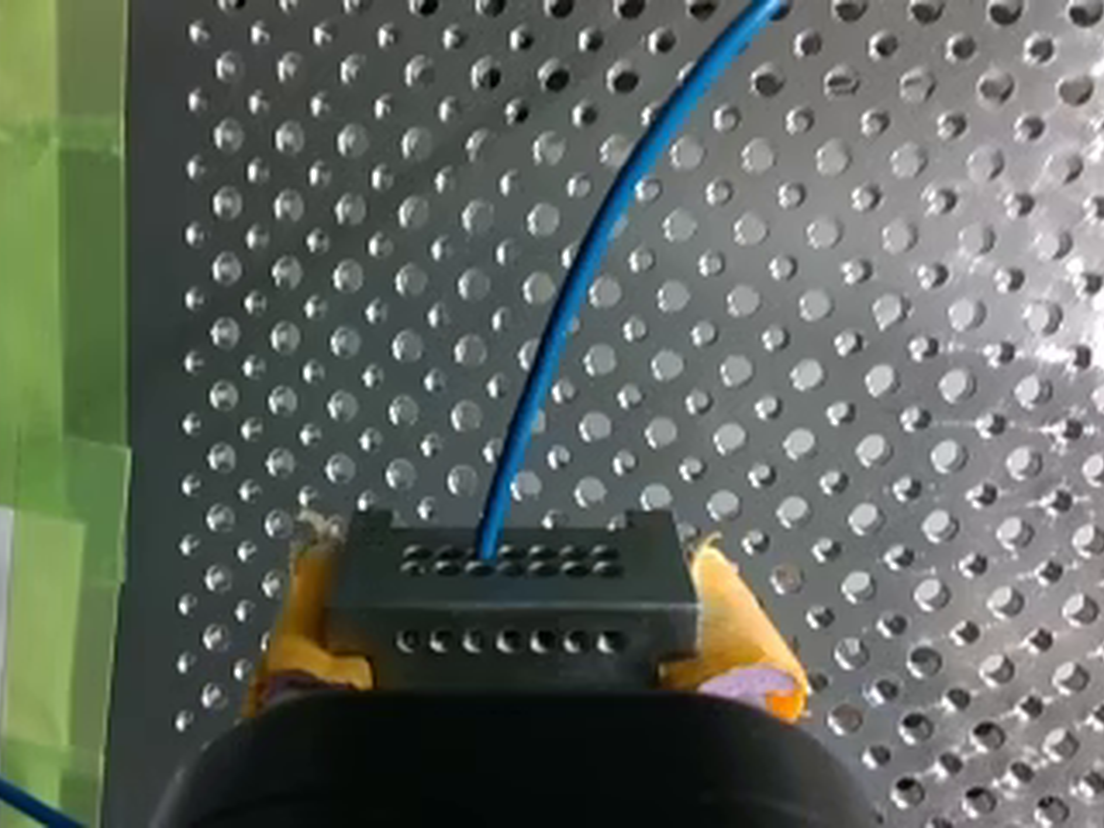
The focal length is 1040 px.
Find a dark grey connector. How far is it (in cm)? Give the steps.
Pixel: (512, 581)
Opposite edges: (326, 602), (695, 602)
Apparent size = 695 − 326 = 369 px
Real size ≈ 4.4 cm
Depth = focal length × real size ÷ apparent size = 1040 × 4.4 ÷ 369 = 12.4 cm
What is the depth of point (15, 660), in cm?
36.2
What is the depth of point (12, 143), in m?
0.337
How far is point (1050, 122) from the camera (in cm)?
28.1
